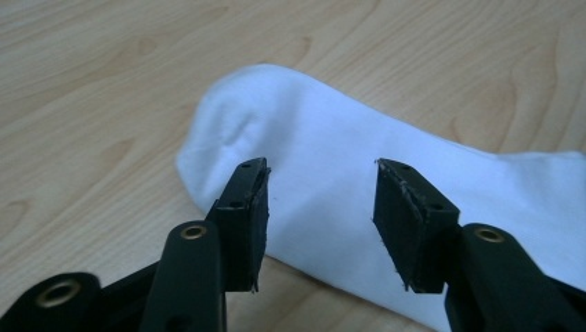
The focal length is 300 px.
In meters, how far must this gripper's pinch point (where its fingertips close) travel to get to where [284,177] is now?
0.03

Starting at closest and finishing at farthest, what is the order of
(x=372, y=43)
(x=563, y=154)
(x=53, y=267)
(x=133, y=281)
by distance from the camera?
1. (x=133, y=281)
2. (x=53, y=267)
3. (x=563, y=154)
4. (x=372, y=43)

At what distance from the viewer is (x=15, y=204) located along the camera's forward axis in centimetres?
13.3

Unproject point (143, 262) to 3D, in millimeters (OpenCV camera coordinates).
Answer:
(-61, 39, 121)

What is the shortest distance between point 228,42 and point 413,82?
112 mm

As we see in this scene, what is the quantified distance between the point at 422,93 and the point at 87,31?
0.21 metres

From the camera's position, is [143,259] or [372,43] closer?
[143,259]

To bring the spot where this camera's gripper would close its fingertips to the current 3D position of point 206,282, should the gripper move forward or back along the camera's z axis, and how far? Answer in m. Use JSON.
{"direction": "back", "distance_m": 0.060}

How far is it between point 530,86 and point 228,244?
0.18m

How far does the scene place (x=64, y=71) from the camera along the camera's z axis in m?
0.17

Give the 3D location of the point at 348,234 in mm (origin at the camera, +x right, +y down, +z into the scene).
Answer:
(22, 27, 121)

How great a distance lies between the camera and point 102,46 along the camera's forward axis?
0.595ft

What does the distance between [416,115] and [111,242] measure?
155 mm

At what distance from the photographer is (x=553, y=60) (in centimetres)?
17.5

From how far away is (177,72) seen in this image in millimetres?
171

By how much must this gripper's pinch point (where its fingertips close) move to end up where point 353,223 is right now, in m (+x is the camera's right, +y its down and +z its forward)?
(0.015, 0.016, 0.009)

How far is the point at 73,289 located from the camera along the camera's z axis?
0.06 m

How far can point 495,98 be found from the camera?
0.528ft

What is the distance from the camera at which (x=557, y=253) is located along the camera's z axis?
0.385ft

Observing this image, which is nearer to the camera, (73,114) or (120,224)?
(120,224)

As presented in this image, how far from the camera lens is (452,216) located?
67 millimetres

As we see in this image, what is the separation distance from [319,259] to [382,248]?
0.03m

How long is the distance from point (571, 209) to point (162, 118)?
193 millimetres

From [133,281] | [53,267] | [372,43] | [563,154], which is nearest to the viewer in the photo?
[133,281]

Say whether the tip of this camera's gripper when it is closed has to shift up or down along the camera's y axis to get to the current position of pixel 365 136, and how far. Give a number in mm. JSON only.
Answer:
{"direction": "up", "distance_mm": 22}

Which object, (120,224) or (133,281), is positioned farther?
(120,224)

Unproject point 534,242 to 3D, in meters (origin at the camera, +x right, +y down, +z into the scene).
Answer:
(0.097, 0.031, 0.120)
